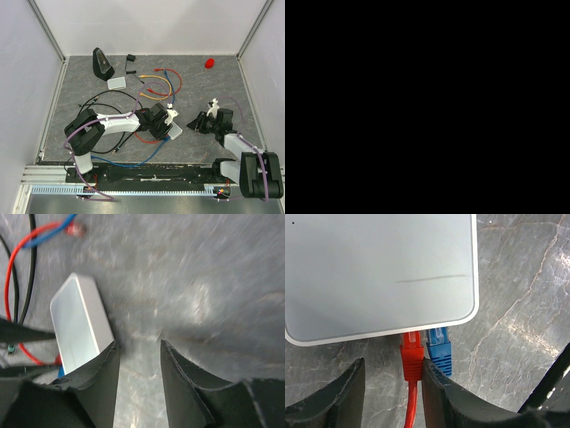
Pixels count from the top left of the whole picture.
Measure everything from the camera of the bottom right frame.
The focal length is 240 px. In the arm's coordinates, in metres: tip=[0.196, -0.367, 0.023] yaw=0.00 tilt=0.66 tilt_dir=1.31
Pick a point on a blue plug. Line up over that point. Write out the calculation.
Blue plug: pixel (439, 350)
Going straight down, the gripper lands at: (389, 355)
Error right in the picture ≈ 0.027 m
Error up in the picture ≈ 0.009 m
Picture right, in the arm's axes = (cos(yaw), sin(yaw)) = (cos(0.00), sin(0.00)) = (1.000, 0.000)
Picture up, in the arm's axes = (-sin(yaw), cos(yaw)) = (0.000, 1.000)
Move = error right * picture right + error up * picture up = 0.027 * (1.000, 0.000) + 0.009 * (0.000, 1.000) = (0.027, 0.009) m
Goal = tip + move = (0.196, -0.367) + (0.027, 0.009) = (0.223, -0.358) m
Length of the move = sqrt(0.027^2 + 0.009^2) = 0.028 m
Lined up before moving (within 0.02 m)? 0.028 >= 0.02, so no
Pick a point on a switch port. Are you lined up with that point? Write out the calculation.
Switch port: pixel (410, 328)
Going straight down, the gripper lands at: (389, 355)
Error right in the picture ≈ 0.005 m
Error up in the picture ≈ 0.026 m
Picture right, in the arm's axes = (cos(yaw), sin(yaw)) = (cos(0.00), sin(0.00)) = (1.000, 0.000)
Picture up, in the arm's axes = (-sin(yaw), cos(yaw)) = (0.000, 1.000)
Move = error right * picture right + error up * picture up = 0.005 * (1.000, 0.000) + 0.026 * (0.000, 1.000) = (0.005, 0.026) m
Goal = tip + move = (0.196, -0.367) + (0.005, 0.026) = (0.201, -0.341) m
Length of the move = sqrt(0.005^2 + 0.026^2) = 0.026 m
Lined up (within 0.02 m)? 0.026 >= 0.02, so no
